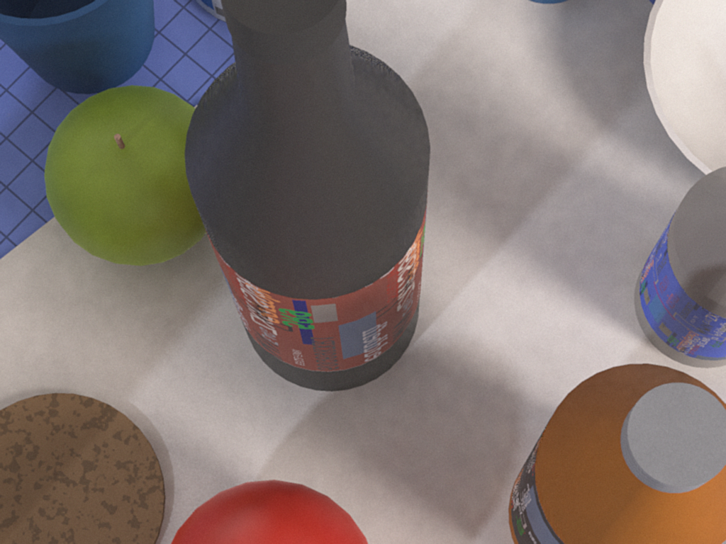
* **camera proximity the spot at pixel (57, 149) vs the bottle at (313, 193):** The bottle at (313, 193)
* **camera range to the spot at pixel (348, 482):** 61.3 centimeters
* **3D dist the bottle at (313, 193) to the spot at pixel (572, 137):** 26.0 centimeters
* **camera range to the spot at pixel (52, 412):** 61.9 centimeters
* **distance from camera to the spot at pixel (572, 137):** 65.3 centimeters
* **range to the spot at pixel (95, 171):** 58.1 centimeters
